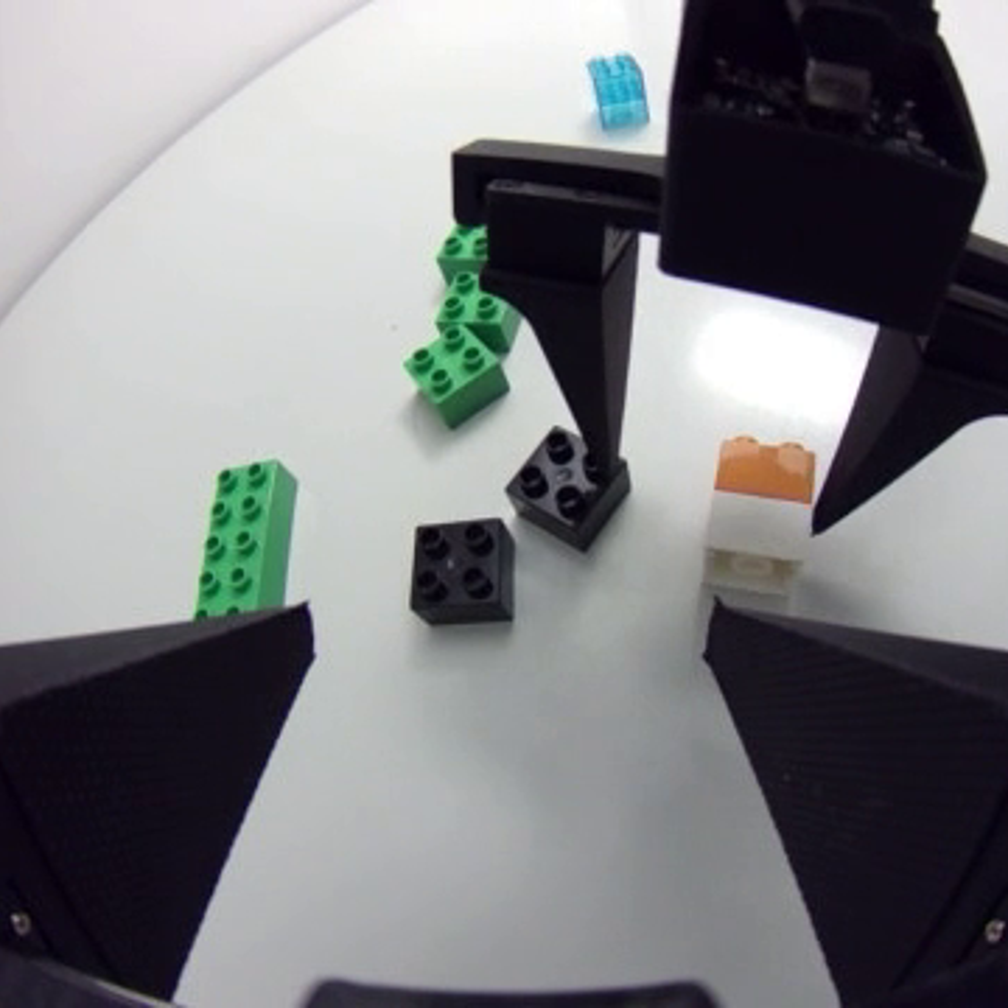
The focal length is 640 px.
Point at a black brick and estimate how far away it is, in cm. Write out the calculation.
Pixel: (466, 569)
Endpoints: (462, 522), (462, 623)
Apparent size = 623 - 522 = 101 px
True size ≈ 3.4 cm
Distance = focal length × true size / apparent size = 640 × 3.4 / 101 = 21.5 cm
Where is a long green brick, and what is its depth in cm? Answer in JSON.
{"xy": [245, 533], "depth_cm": 23.8}
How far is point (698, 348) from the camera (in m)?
0.26
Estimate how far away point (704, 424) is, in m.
0.24
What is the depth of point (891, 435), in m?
0.14
